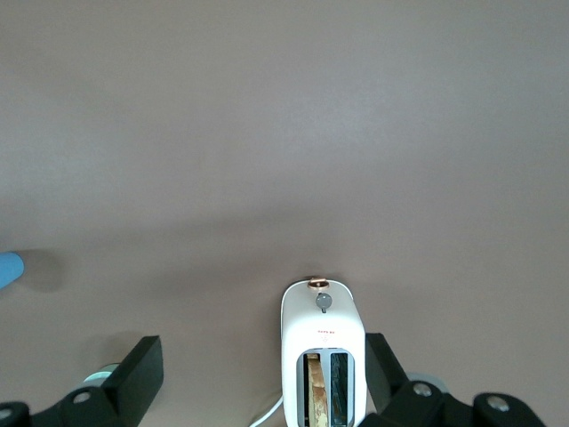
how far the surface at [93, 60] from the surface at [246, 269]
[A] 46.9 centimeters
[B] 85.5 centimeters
A

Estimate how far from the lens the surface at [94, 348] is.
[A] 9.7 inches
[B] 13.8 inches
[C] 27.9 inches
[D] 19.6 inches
C

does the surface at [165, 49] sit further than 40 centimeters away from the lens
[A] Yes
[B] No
A

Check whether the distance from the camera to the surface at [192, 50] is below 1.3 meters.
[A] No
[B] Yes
B

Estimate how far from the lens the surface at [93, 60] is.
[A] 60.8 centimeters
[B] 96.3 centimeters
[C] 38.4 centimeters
A

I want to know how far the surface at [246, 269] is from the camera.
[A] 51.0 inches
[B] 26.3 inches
B

